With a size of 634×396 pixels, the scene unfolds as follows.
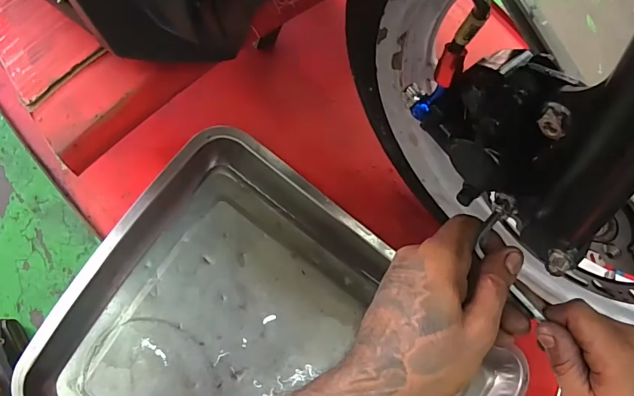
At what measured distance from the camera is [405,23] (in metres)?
0.297

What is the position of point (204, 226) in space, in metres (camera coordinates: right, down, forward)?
(-0.112, 0.027, 0.450)

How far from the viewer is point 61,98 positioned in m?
0.295

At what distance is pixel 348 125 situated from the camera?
517 millimetres

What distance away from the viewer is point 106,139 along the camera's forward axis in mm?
309

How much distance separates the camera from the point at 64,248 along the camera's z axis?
1.863 ft

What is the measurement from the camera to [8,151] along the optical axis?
57.7cm

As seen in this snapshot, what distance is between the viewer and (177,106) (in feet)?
1.594

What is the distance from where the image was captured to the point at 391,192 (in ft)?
1.695

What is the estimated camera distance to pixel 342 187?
20.12 inches
